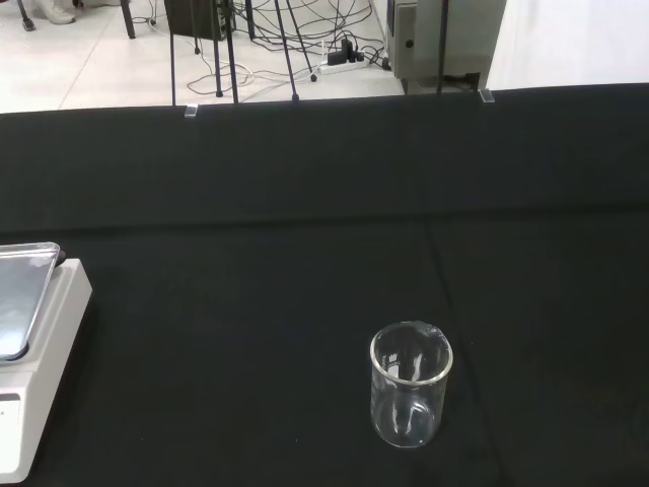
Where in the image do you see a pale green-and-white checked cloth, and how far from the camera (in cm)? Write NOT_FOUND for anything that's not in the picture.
NOT_FOUND
cloth visible? Write 1 for yes and 0 for no.
1
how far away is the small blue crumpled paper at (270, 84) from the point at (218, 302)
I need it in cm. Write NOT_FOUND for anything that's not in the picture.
NOT_FOUND
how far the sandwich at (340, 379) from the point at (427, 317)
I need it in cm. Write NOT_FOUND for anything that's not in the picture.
NOT_FOUND
